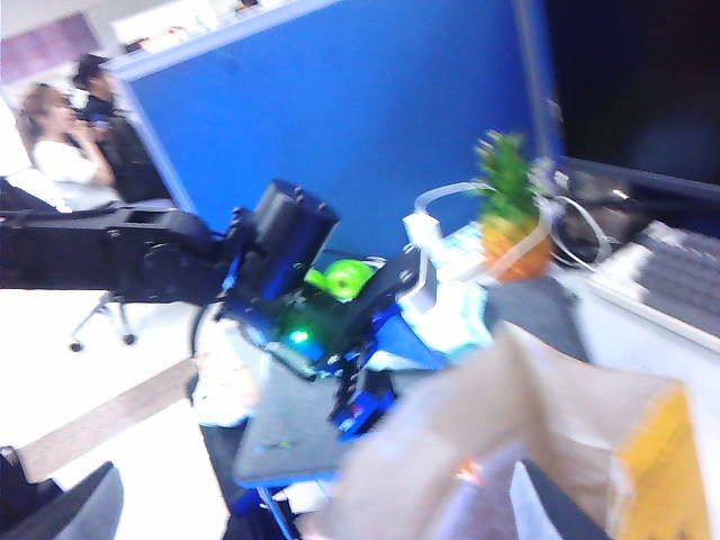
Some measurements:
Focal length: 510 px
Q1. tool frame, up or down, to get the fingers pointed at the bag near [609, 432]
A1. Down

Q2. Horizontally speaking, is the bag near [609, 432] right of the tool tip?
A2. Yes

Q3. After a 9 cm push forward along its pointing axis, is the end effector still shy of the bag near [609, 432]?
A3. Yes

